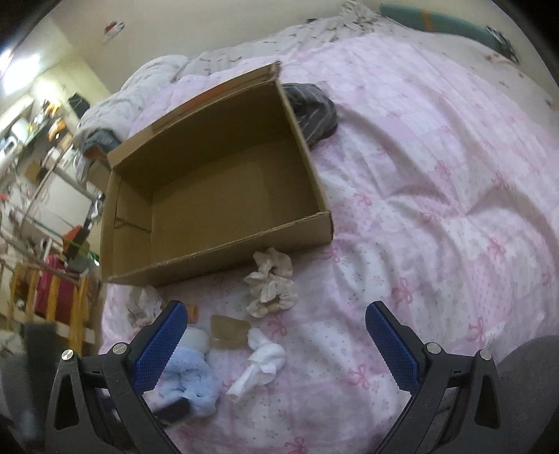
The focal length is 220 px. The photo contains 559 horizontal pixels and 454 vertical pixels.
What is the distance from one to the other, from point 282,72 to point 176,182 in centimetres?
45.6

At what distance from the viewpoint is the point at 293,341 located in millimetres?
186

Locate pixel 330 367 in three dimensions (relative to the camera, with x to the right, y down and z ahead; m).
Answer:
(0.046, 0.111, 0.162)

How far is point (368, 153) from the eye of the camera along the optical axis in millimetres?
269

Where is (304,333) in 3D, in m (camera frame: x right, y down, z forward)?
(0.025, 0.085, 0.185)

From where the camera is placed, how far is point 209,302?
23.8 centimetres

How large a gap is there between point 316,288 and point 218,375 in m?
0.142

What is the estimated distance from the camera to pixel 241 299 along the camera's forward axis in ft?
0.743

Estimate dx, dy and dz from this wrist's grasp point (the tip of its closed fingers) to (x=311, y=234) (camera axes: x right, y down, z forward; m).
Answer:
(0.028, -0.043, 0.058)

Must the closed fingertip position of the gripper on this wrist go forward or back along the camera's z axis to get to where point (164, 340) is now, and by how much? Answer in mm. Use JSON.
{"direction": "back", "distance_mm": 50}

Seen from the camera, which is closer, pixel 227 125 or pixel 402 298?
pixel 402 298

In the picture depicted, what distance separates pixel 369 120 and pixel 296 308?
295mm

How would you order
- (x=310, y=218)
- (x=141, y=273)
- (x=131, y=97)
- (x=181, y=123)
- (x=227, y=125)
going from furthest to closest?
(x=131, y=97)
(x=227, y=125)
(x=181, y=123)
(x=141, y=273)
(x=310, y=218)

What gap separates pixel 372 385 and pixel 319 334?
7.0cm

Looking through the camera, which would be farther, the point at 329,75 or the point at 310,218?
the point at 329,75

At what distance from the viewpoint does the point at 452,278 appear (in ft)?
0.488

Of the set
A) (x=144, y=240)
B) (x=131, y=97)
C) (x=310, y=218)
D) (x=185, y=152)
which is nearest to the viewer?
(x=310, y=218)

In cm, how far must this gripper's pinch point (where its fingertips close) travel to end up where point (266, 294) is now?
5.8

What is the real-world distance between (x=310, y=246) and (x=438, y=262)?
0.136m

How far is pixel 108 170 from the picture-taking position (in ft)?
1.613

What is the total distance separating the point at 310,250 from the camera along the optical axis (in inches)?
9.12

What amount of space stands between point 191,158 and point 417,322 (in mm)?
357

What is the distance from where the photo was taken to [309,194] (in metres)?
0.258

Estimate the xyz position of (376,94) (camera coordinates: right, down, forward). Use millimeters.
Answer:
(190, -285, 309)

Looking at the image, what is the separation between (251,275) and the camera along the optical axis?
0.184 meters

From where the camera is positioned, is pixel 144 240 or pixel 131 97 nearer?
pixel 144 240

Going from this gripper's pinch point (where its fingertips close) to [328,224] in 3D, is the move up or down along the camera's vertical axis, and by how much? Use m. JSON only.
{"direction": "up", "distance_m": 0.051}
